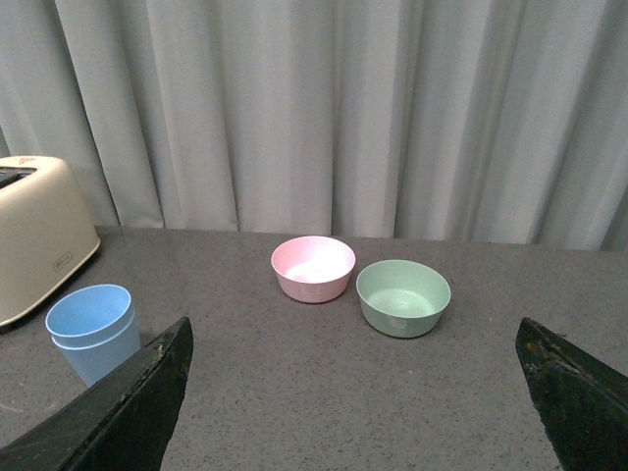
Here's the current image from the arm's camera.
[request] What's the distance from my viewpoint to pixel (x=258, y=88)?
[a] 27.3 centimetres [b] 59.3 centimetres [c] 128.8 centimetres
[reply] b
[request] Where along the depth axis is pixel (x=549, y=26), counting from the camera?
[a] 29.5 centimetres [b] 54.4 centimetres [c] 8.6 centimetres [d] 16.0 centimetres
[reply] b
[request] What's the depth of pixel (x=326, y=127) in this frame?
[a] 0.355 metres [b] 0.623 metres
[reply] b
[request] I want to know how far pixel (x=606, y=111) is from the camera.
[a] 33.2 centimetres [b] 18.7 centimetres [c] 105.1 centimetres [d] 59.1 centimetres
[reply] d
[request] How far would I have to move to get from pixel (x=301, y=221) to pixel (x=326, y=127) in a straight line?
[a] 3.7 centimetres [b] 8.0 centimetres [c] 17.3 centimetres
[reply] c
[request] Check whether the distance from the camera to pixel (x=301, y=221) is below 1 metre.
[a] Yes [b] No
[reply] a
